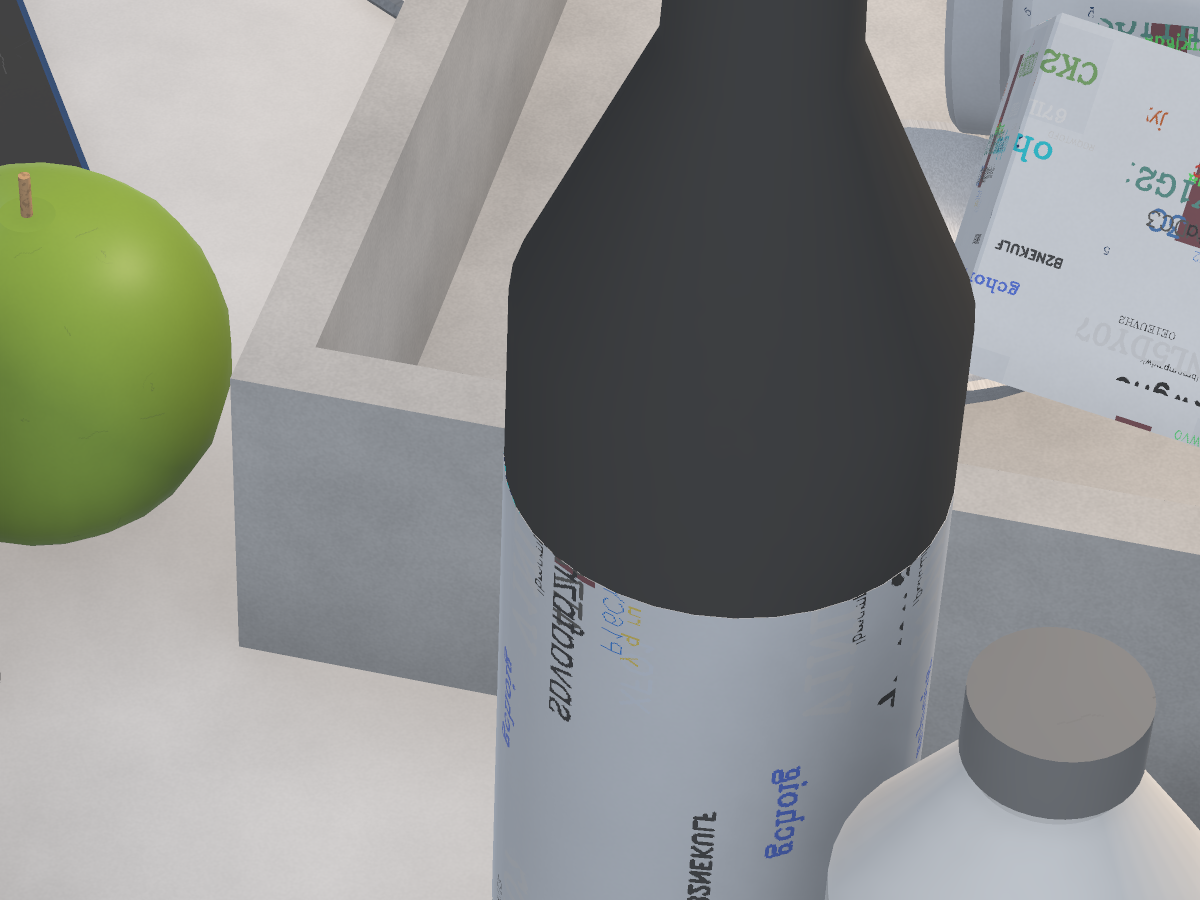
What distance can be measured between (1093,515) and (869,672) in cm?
12.6

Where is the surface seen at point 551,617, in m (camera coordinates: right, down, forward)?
(-0.008, 0.028, 0.681)

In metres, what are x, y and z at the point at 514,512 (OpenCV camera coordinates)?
(-0.014, 0.010, 0.681)

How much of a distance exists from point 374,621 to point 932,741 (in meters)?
0.12

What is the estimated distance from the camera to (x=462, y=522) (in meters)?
0.83

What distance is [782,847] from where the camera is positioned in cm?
70.1

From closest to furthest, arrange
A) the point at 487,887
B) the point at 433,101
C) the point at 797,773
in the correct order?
the point at 797,773, the point at 487,887, the point at 433,101

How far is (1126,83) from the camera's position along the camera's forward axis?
82.7 centimetres

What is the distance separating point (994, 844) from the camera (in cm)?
65.0

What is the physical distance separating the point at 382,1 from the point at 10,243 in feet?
0.70

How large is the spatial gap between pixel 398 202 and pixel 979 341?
133 mm

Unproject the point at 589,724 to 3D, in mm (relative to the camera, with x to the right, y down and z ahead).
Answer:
(-2, 46, 689)

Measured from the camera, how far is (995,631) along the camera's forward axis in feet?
2.67

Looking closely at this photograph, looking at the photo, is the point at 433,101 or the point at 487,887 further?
the point at 433,101

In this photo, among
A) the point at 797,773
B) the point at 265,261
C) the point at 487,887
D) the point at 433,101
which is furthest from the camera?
the point at 265,261

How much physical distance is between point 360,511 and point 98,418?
58 millimetres

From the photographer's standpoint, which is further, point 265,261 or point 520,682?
point 265,261

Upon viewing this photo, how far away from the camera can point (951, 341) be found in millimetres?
653

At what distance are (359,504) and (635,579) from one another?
0.582 ft

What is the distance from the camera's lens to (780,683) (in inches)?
26.50

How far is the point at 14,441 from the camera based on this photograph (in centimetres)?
83.7

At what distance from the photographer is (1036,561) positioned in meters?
0.80

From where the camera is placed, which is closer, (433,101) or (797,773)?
(797,773)
